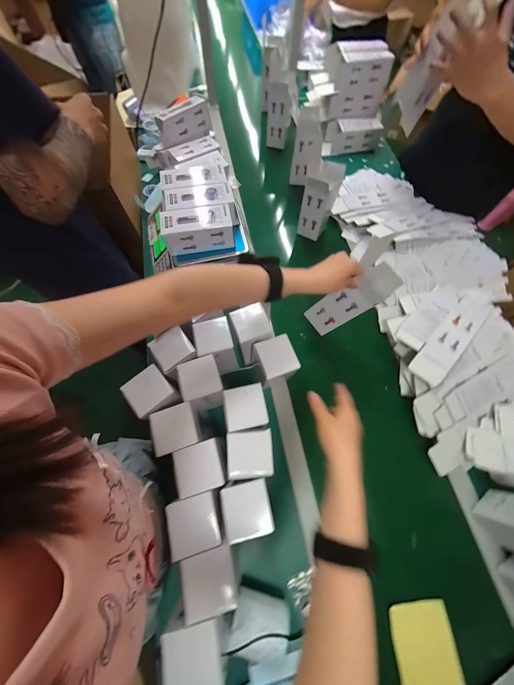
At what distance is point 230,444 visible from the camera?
40.2cm

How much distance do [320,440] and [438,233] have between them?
0.726 m

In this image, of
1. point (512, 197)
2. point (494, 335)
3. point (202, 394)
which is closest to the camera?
point (202, 394)

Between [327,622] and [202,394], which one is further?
[202,394]

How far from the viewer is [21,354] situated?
0.576ft

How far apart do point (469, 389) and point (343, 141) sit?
3.086 feet

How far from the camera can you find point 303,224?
746 mm

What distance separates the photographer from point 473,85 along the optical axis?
23.10 inches

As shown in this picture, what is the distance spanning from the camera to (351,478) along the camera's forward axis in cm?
27.5

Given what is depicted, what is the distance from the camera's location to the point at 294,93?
84.3cm

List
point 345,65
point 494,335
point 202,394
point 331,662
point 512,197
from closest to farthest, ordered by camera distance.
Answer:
point 331,662 → point 202,394 → point 494,335 → point 345,65 → point 512,197

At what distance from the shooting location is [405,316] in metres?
0.633

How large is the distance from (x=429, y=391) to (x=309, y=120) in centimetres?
81.4

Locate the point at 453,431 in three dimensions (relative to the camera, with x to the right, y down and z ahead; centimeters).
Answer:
(44.0, 19.8, 53.6)

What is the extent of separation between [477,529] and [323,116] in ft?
4.237

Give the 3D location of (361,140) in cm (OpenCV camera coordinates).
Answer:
(39.2, -75.6, 89.7)

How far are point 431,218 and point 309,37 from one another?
1.241 m

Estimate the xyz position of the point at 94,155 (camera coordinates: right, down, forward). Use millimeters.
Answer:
(-368, -424, 542)

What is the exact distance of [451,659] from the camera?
1.358ft

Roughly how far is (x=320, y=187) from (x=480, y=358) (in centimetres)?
57.6

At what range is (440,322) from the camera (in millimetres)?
601

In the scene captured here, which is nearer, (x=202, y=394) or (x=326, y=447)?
(x=326, y=447)

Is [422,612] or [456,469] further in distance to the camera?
[456,469]
